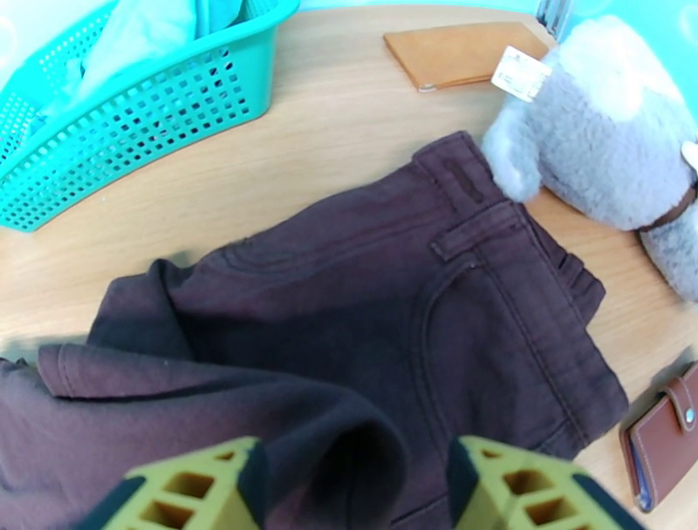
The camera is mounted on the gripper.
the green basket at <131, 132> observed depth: 0.206 m
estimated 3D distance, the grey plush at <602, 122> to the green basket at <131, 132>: 0.298 m
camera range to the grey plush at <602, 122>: 0.147 m
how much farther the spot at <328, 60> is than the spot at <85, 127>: 0.122 m
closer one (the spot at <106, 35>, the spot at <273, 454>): the spot at <273, 454>
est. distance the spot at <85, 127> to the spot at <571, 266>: 0.328 m
